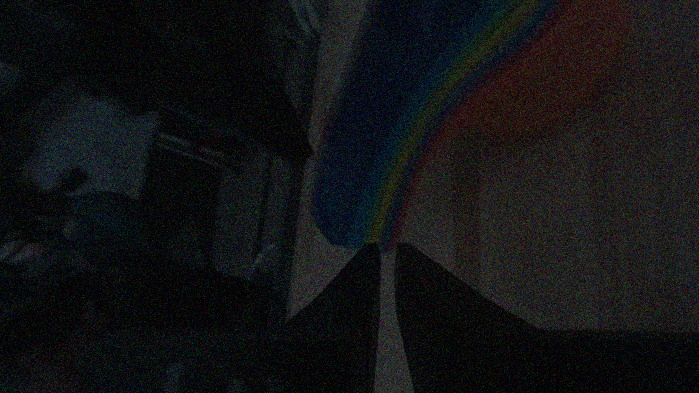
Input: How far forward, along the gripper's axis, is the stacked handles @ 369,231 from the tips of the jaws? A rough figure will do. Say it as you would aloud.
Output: twenty-five millimetres
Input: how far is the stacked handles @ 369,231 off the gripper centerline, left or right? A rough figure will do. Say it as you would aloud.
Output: left: five millimetres
